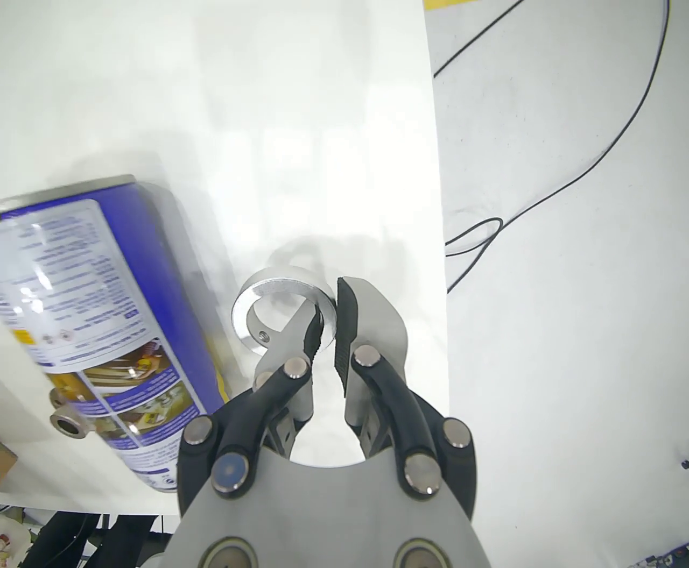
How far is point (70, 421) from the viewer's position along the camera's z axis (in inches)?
6.77

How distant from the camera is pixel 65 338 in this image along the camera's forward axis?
0.282ft

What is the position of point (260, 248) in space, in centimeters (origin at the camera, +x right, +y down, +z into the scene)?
(-4.2, -1.6, 13.5)

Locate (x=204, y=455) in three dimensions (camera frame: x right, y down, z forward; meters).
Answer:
(-0.034, 0.043, 0.062)

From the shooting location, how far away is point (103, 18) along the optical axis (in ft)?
0.291

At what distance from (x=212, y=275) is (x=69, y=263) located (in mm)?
65

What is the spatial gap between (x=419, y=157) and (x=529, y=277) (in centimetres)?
86.5

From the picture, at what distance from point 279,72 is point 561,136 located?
80.2 centimetres

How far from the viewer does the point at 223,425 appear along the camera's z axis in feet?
0.228

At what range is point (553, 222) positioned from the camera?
2.317 feet

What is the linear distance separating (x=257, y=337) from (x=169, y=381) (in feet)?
0.134

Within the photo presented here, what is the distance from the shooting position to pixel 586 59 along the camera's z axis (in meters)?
0.528

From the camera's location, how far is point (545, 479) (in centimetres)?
121.2

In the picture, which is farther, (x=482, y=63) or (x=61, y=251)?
(x=482, y=63)

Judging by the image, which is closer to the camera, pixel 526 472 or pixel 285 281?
pixel 285 281

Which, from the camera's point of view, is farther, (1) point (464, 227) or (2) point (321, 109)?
(1) point (464, 227)

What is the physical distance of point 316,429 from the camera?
205 millimetres
